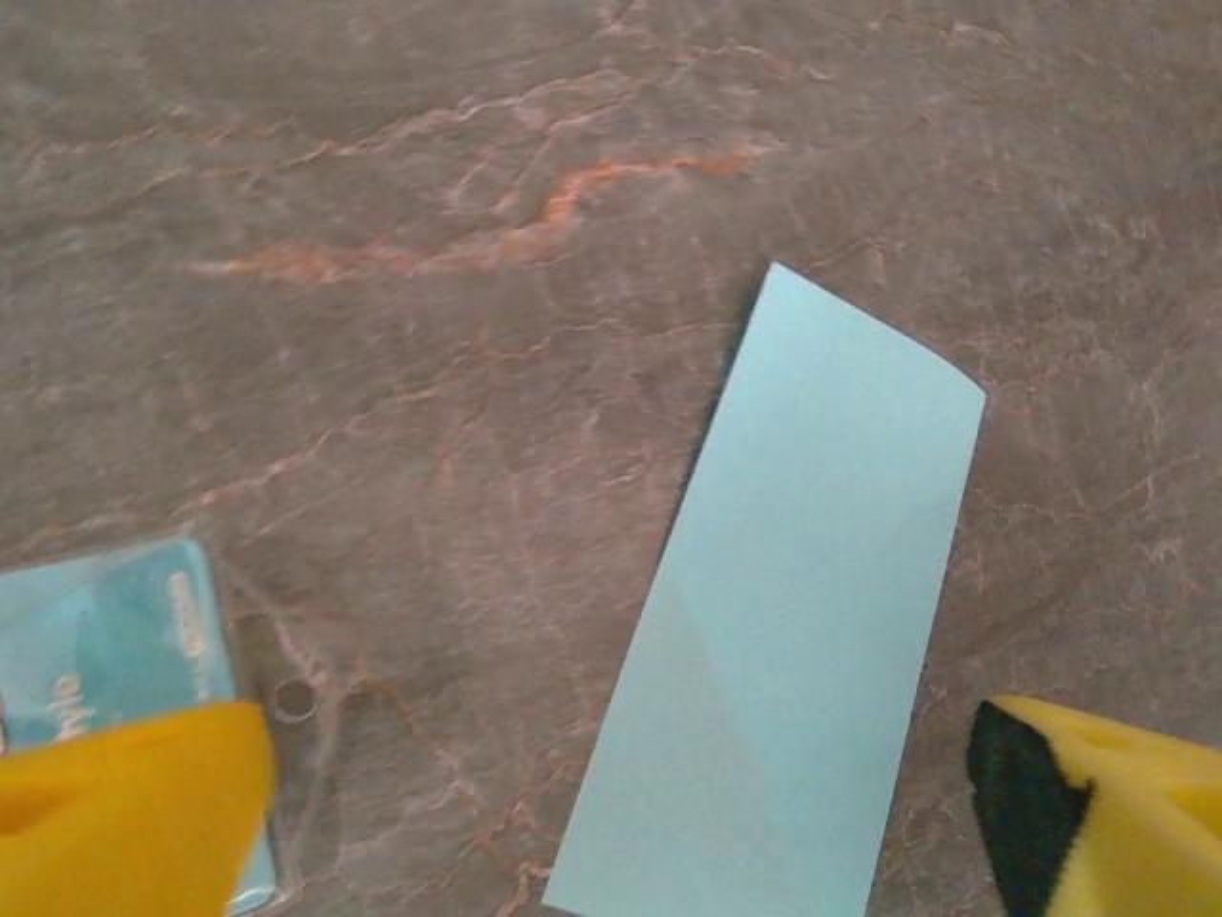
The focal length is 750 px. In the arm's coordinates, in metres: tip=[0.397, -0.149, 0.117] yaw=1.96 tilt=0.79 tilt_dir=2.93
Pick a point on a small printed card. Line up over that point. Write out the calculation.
Small printed card: pixel (115, 640)
Going straight down, the gripper lands at: (408, 669)
Error right in the image ≈ -0.061 m
Error up in the image ≈ 0.009 m
Image right, in the arm's axes = (cos(yaw), sin(yaw)) = (cos(1.96), sin(1.96)) = (-0.379, 0.925)
Image up, in the arm's axes = (-sin(yaw), cos(yaw)) = (-0.925, -0.379)
Move = error right × image right + error up × image up = -0.061 × (-0.379, 0.925) + 0.009 × (-0.925, -0.379) = (0.015, -0.060) m
New position = tip + move = (0.397, -0.149) + (0.015, -0.060) = (0.412, -0.209) m
Length of the move = √(0.015² + (-0.060)²) = 0.062 m
Lined up already (within 0.02 m)? 0.062 ≥ 0.02, so no
